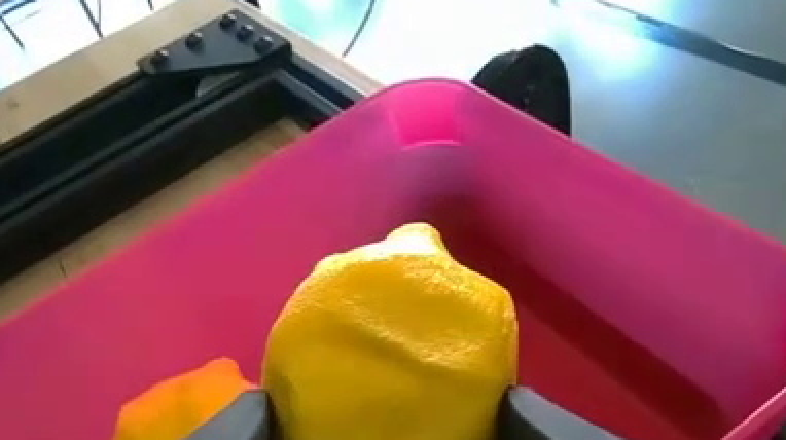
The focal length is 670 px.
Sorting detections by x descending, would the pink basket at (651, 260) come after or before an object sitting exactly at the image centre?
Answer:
before
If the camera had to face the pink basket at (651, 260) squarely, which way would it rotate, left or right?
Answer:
right
